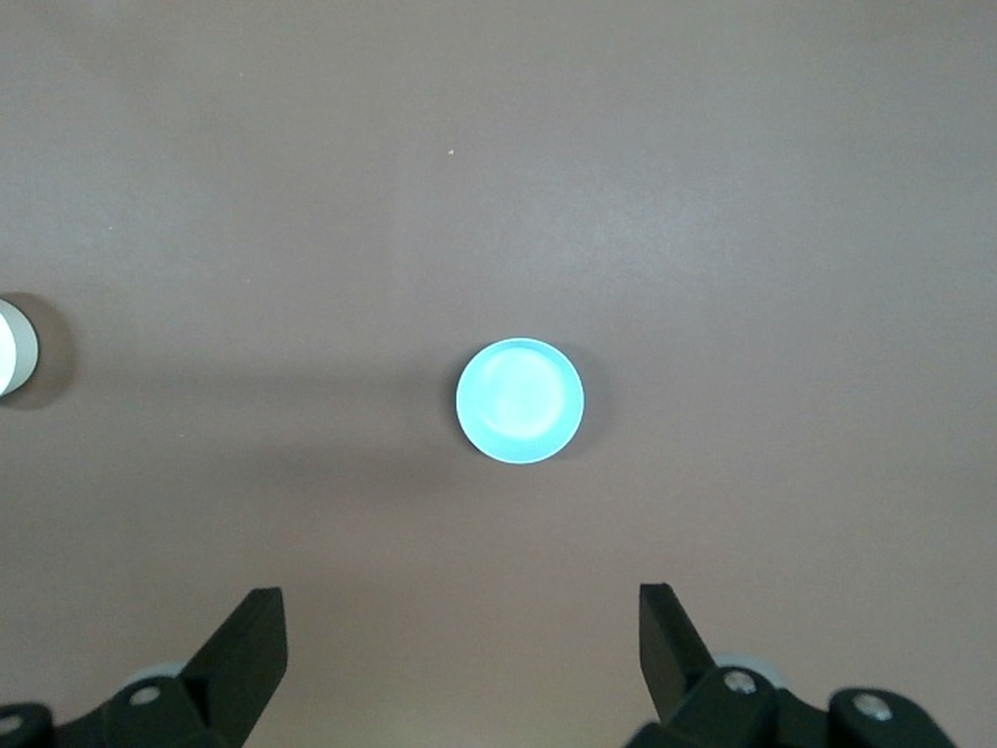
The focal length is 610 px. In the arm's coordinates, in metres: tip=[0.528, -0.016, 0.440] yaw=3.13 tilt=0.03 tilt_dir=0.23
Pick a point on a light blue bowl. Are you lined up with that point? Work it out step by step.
Light blue bowl: at (521, 398)
Where the gripper would land: (501, 381)
Gap right in the image ~ 0.019 m
Gap up in the image ~ -0.017 m
Image right, in the arm's axes = (cos(yaw), sin(yaw)) = (cos(3.13), sin(3.13)) = (-1.000, 0.012)
Image up, in the arm's axes = (-sin(yaw), cos(yaw)) = (-0.012, -1.000)
Move = gap right * image right + gap up * image up = 0.019 * (-1.000, 0.012) + (-0.017) * (-0.012, -1.000) = (-0.019, 0.017) m
Goal = tip + move = (0.528, -0.016) + (-0.019, 0.017) = (0.509, 0.001) m
Length of the move = sqrt((-0.019)**2 + 0.017**2) = 0.025 m
Lined up (within 0.02 m)? 0.025 >= 0.02, so no
